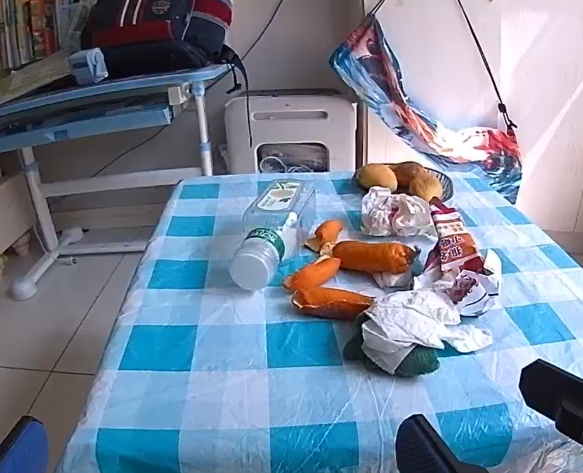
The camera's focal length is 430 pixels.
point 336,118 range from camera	44.7 in
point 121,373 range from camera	11.2 in
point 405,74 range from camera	42.1 in
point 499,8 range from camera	38.5 in
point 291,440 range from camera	9.3 in
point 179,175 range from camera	48.0 in
